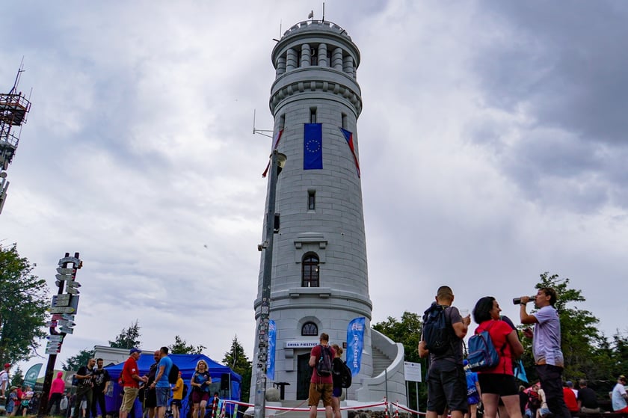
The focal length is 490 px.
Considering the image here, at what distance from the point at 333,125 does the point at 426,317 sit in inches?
895

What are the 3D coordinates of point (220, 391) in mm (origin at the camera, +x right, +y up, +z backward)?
(-4073, -7982, -21281)

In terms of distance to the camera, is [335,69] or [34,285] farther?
[34,285]

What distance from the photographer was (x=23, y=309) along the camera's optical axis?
59.4 meters

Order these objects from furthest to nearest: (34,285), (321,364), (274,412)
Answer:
1. (34,285)
2. (274,412)
3. (321,364)

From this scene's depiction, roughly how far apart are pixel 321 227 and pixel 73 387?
26.9 m

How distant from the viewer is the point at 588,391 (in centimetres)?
1351

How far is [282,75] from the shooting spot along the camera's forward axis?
3058cm

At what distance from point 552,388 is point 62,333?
46.5 feet

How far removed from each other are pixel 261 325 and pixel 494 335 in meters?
7.80

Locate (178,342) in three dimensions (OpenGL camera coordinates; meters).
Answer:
(-20.26, -19.87, -72.62)

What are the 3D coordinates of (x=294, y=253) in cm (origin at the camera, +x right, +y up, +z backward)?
(-105, -235, -2589)

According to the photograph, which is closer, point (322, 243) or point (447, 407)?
point (447, 407)

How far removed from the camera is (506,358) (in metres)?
6.74

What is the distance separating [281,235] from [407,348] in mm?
28102

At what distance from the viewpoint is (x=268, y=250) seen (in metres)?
13.6

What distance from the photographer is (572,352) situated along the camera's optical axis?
129 feet

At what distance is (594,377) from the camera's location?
4253 cm

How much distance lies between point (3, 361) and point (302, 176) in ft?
179

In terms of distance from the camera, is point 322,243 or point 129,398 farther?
point 322,243

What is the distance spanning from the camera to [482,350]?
666 cm

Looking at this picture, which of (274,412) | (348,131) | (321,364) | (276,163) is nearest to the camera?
(321,364)

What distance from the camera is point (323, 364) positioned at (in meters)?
11.2
